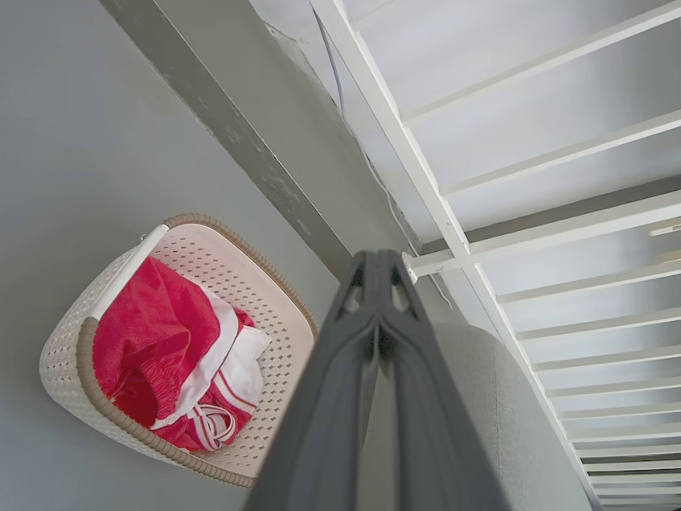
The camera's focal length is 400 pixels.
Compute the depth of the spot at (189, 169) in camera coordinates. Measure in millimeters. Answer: Close to 626mm.
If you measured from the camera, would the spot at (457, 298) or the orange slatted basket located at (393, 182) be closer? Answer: I'd need a view that shows the orange slatted basket, and this one doesn't.
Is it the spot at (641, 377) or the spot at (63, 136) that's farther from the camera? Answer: the spot at (641, 377)
